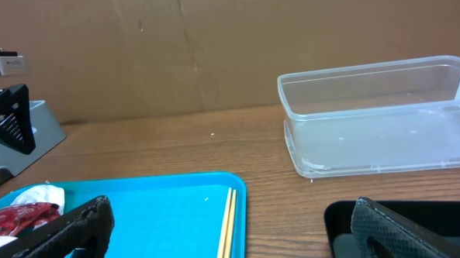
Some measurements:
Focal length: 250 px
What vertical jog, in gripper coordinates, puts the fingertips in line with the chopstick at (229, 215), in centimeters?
18 down

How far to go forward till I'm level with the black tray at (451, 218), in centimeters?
11

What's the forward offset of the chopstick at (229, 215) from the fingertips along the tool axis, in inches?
7

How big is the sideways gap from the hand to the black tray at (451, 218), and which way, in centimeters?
22 right

